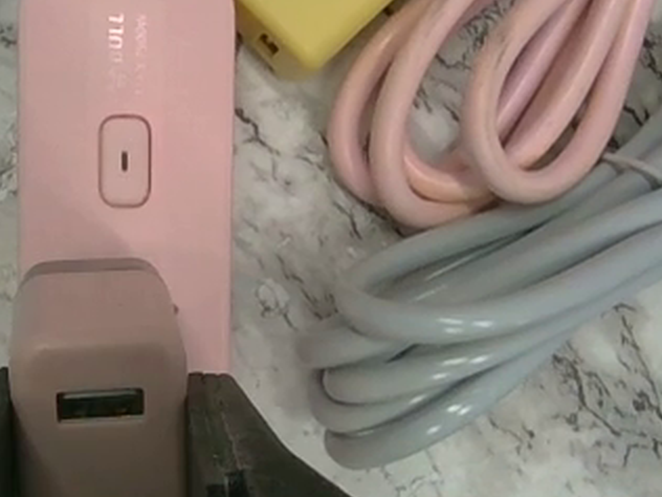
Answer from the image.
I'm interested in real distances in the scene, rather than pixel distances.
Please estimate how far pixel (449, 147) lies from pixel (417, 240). 31 millimetres
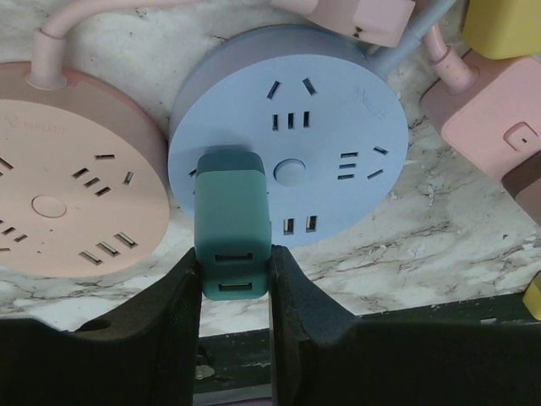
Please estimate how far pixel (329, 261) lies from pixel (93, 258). 159 millimetres
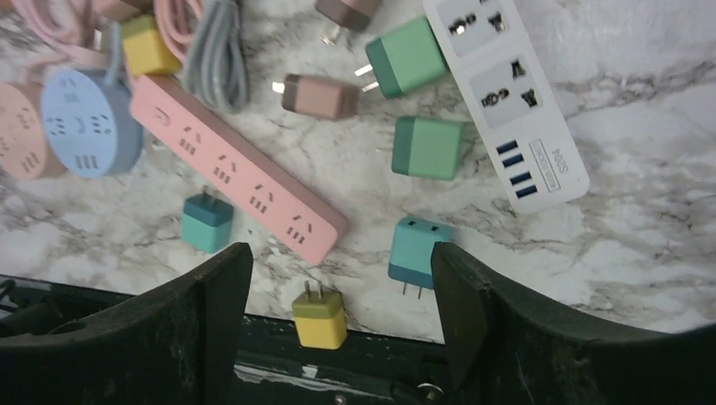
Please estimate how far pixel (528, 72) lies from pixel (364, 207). 159 millimetres
